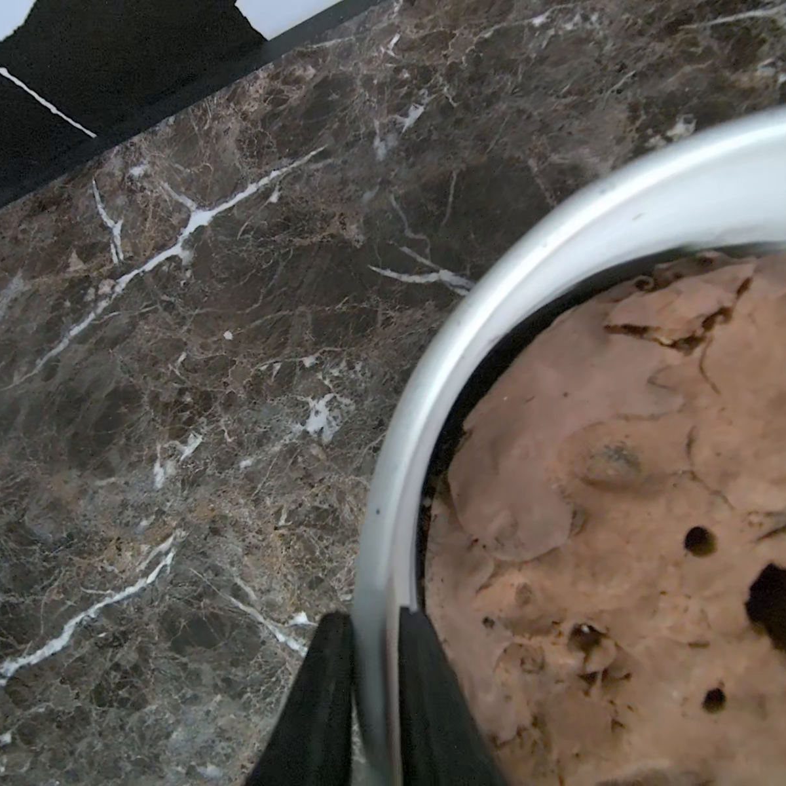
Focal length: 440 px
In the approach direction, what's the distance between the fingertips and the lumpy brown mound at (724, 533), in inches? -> 0.5in.
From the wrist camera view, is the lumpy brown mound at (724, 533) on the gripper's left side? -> No.
